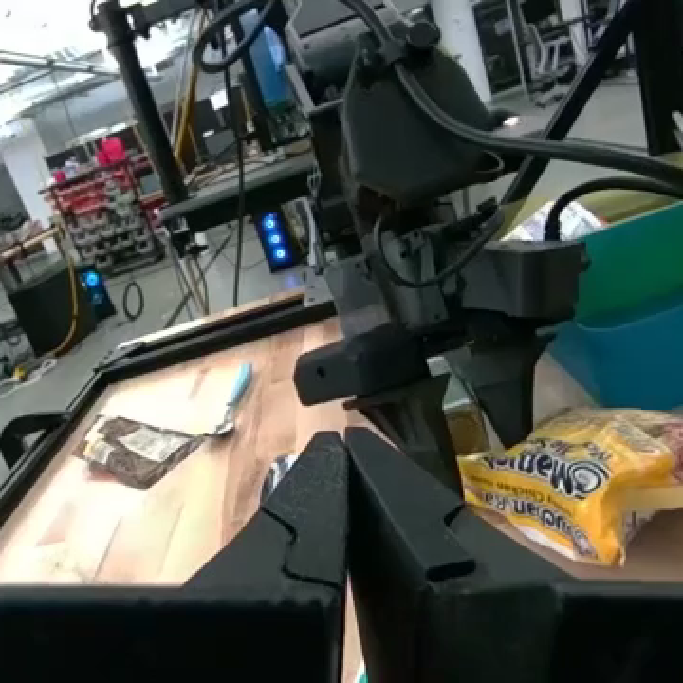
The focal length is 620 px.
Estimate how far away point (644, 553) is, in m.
0.286
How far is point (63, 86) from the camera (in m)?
4.838
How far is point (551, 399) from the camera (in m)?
0.432
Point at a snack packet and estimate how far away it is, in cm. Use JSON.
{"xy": [608, 465], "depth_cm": 27.8}
